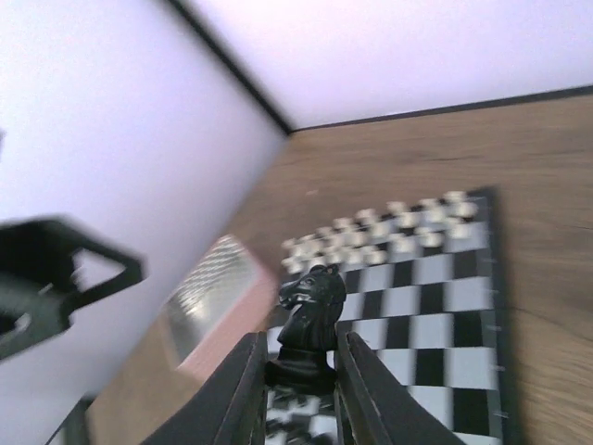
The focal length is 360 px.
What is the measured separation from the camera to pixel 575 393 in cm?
24.4

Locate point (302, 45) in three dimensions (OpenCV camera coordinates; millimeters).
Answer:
(14, -308, 627)

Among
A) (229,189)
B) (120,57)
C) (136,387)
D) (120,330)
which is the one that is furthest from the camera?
(229,189)

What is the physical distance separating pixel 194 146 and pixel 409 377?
2.121 ft

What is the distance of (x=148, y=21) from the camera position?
2.303 ft

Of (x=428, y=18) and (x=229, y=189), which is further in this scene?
(x=229, y=189)

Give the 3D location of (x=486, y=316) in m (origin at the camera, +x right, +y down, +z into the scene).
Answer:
(0.159, 0.078, 0.296)

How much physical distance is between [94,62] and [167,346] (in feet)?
1.751

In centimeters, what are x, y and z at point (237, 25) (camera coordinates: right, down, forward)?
(-10.9, -37.5, 68.3)

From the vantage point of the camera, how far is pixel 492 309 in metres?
0.297

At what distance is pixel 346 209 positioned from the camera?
53.6 centimetres

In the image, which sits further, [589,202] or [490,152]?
[490,152]

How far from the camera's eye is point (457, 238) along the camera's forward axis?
0.360 metres

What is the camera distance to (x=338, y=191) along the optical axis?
22.80 inches

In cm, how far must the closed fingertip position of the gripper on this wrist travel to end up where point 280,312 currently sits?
37.8

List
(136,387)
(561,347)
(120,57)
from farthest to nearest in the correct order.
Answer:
(120,57), (136,387), (561,347)

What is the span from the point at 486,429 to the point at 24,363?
0.763 metres

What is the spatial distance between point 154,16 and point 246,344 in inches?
31.78

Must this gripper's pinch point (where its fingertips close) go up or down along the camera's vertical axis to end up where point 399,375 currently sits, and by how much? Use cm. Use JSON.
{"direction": "down", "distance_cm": 9.9}

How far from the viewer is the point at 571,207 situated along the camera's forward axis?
0.324 meters

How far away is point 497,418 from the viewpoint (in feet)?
0.819

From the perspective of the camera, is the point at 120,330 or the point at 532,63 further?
the point at 120,330

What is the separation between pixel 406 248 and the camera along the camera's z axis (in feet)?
1.278

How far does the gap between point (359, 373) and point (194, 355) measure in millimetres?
455

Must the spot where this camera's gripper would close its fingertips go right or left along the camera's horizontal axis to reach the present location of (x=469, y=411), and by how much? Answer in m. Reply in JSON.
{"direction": "right", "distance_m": 0.127}

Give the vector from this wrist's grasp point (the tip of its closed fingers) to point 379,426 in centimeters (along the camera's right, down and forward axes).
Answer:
(1.1, -0.4, -4.3)

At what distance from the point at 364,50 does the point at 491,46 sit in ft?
0.605
